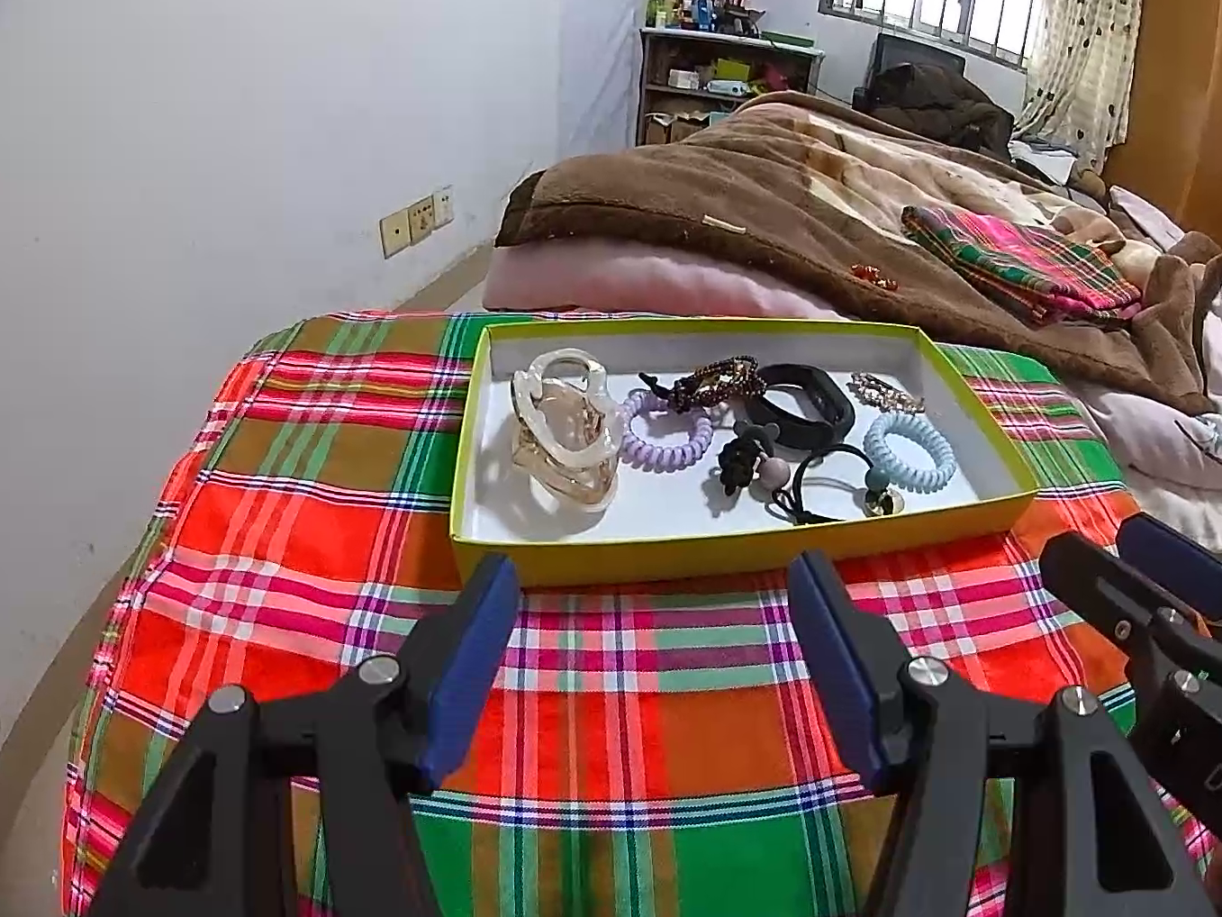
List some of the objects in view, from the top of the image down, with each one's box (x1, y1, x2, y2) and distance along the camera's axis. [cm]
1. brown blanket: [496, 93, 1212, 414]; 62.9 cm
2. folded plaid cloth: [902, 206, 1141, 324]; 54.8 cm
3. brown beaded bracelet: [638, 356, 766, 413]; 29.3 cm
4. black fitness band: [743, 364, 855, 450]; 28.8 cm
5. purple coil hair tie: [618, 389, 713, 471]; 26.6 cm
6. light blue coil hair tie: [864, 412, 957, 494]; 27.3 cm
7. black fitness band: [772, 443, 894, 525]; 25.4 cm

